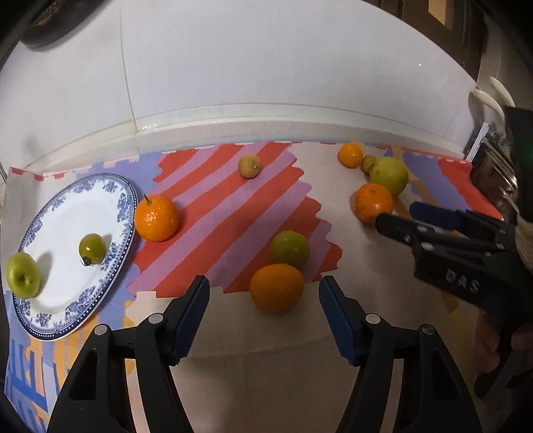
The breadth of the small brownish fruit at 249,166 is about 0.027 m.
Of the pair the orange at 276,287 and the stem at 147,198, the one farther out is the stem.
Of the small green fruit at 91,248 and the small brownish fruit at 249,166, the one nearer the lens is the small green fruit.
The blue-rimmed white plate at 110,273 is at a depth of 0.127 m.
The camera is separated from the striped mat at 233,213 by 0.189 m.
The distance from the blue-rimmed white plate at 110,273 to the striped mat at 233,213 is 0.123 m.
